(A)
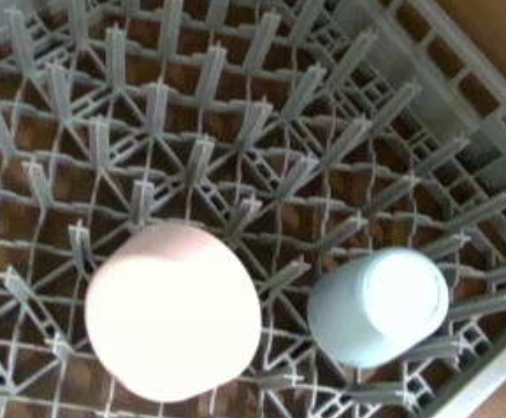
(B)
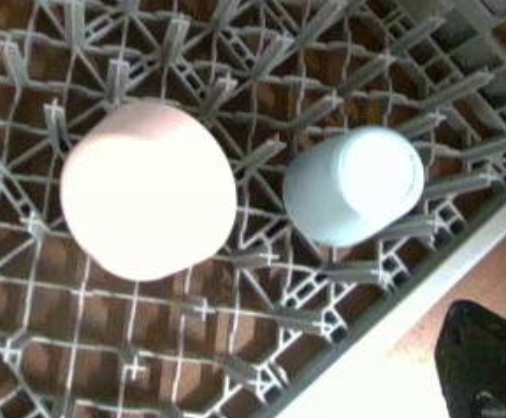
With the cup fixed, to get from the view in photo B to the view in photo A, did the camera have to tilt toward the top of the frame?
yes
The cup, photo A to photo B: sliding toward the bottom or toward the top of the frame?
toward the top
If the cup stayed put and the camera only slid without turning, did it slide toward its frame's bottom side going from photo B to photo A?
no
